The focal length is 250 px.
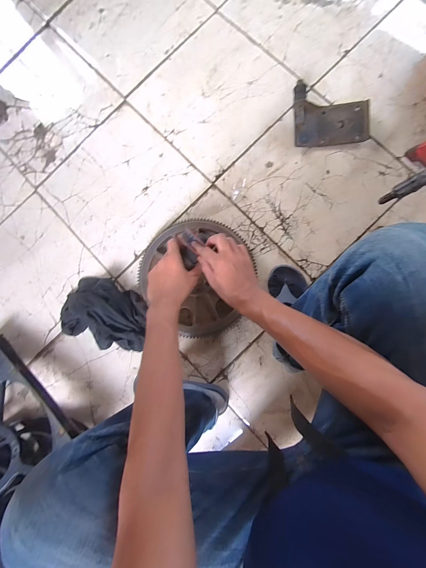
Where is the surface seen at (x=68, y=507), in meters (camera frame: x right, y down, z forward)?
(-0.139, 0.214, 0.236)

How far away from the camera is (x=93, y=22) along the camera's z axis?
792 millimetres

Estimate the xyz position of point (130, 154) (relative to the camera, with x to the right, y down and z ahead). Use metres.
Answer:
(-0.255, -0.400, 0.762)

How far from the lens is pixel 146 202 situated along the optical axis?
2.438ft

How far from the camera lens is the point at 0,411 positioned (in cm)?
67.1

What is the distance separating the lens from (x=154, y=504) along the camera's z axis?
23.0 cm

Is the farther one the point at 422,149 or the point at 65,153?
the point at 65,153

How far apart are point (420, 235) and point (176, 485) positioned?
347 mm

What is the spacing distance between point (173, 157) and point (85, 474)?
29.85 inches

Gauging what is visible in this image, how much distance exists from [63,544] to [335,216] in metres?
0.78

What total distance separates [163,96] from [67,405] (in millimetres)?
956

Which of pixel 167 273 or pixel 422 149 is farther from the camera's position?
pixel 422 149

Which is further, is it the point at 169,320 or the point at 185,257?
the point at 185,257

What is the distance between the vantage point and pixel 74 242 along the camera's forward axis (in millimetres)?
758

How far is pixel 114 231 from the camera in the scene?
0.74m

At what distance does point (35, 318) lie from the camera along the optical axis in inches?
29.02

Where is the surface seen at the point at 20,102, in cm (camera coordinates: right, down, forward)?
(-63.7, -60.1, 81.3)

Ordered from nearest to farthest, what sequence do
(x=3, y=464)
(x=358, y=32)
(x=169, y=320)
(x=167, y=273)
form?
(x=169, y=320)
(x=167, y=273)
(x=3, y=464)
(x=358, y=32)

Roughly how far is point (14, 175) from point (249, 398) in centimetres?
99.7

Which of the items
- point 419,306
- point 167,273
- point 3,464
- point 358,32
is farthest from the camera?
point 358,32

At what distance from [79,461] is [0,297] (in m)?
0.71

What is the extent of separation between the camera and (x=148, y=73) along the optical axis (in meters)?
0.77

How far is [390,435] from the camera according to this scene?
0.23 m
